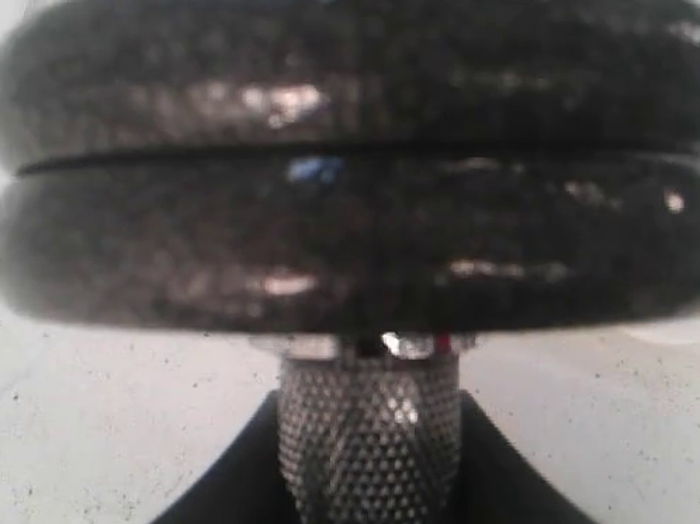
what is distance of the spot at pixel (543, 54) to the camera
No need to be exact.

The camera is 62 millimeters from the spot at pixel (543, 54).

Please tell me the depth of the spot at pixel (629, 385) as seen from the camera. No need to be exact.

About 198 millimeters from the camera.

How far off is the spot at pixel (629, 385) from the spot at pixel (547, 506)? No need to be exact.

Around 134 millimeters.

what is distance of the spot at pixel (547, 506) to the camera
No need to be exact.

The spot at pixel (547, 506) sits about 77 millimeters away.

Let me know the depth of the spot at pixel (176, 61). No need to be exact.

Roughly 64 millimeters.

What's the depth of the spot at pixel (508, 486) in this frame? No need to be exact.

Looks like 82 millimeters.

What depth does the camera see the spot at pixel (152, 96) at? No need to be exact.

Roughly 65 millimeters.

